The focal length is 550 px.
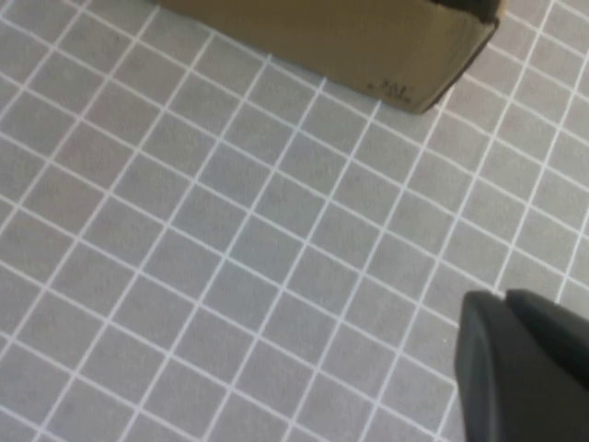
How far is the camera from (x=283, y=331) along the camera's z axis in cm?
39.4

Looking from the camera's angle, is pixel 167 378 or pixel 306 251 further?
pixel 306 251

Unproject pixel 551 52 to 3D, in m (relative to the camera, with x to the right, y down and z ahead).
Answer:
(0.233, -0.154, 0.491)

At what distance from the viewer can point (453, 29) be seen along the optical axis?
34.3 centimetres

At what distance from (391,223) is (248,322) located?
0.13 metres

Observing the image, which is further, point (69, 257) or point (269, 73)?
point (269, 73)

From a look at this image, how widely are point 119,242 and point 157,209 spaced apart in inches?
1.42

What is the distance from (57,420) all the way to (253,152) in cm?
22.9

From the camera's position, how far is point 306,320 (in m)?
0.40

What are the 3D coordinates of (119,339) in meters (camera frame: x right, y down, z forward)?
(-0.114, 0.076, 0.378)

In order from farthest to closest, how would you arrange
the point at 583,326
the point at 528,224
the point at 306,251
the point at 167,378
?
the point at 528,224 → the point at 306,251 → the point at 167,378 → the point at 583,326

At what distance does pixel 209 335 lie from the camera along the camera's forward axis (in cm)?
38.7

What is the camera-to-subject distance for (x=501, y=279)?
429 millimetres

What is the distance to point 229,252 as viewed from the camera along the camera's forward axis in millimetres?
404

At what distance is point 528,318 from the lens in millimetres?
97

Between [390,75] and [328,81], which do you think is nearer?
[390,75]

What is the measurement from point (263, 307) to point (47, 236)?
15.9 cm

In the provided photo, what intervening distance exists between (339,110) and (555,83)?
0.20m

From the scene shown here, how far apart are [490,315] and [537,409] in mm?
48

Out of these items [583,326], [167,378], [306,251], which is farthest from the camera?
[306,251]

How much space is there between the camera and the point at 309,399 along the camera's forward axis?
38.5 cm

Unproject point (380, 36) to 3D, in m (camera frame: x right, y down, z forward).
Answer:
(0.063, -0.128, 0.374)

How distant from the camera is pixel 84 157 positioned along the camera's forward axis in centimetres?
40.7
